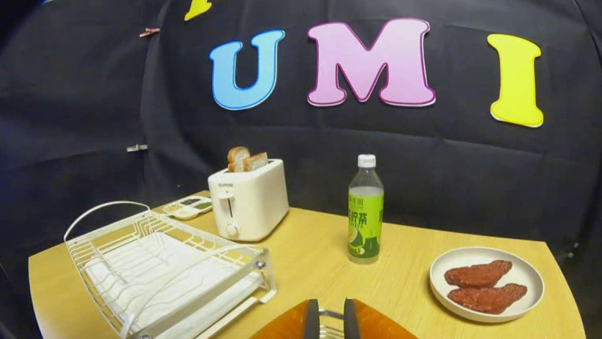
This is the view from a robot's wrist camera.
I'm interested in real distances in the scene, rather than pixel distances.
What's the spatial distance between the point at [419, 185] and the point at [473, 125]?
=> around 23 centimeters
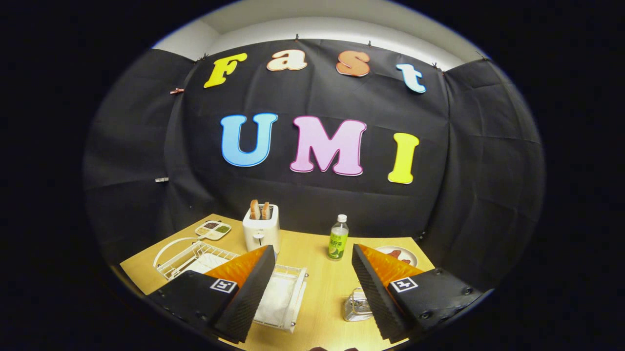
What's the spatial distance between the dish rack seen at [195, 256] and the point at [230, 205]?
=> around 41 centimeters
